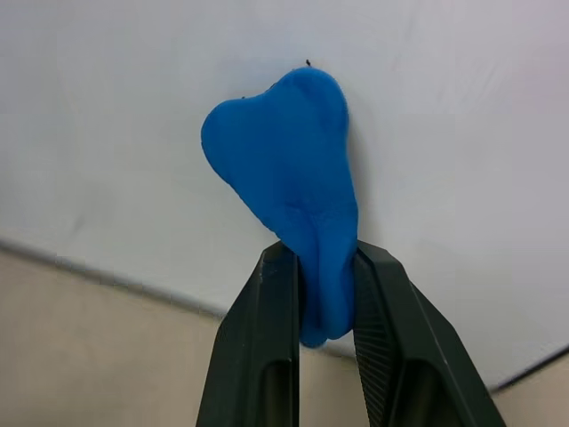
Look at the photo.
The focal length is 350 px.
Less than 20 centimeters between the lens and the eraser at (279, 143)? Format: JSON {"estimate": true}
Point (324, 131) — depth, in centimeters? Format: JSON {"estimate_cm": 8.4}
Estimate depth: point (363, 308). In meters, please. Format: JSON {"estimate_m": 0.077}
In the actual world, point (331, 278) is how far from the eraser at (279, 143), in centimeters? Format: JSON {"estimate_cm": 3.5}
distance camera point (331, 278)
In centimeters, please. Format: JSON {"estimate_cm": 8.4}
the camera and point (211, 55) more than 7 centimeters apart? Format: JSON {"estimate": true}
